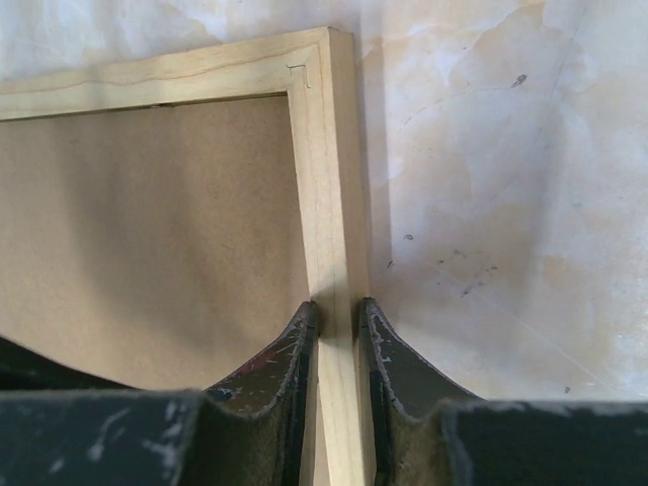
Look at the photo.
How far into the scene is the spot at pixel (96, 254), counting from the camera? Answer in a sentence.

In this image, the depth of the spot at pixel (96, 254) is roughly 21.4 cm.

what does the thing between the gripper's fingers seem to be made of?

it seems to be made of light-colored wood.

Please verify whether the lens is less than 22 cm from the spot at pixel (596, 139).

yep

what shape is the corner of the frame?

a square, right-angled corner

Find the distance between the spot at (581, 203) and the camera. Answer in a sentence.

In camera coordinates, the spot at (581, 203) has a depth of 11.0 cm.

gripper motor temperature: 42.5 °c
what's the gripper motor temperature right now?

the gripper motor is at 42.5 °c.

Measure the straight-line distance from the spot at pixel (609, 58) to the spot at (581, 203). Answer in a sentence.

The segment joining the spot at pixel (609, 58) and the spot at (581, 203) has a length of 3.5 cm.

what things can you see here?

a framed panel, a marbled surface and black gripper fingers

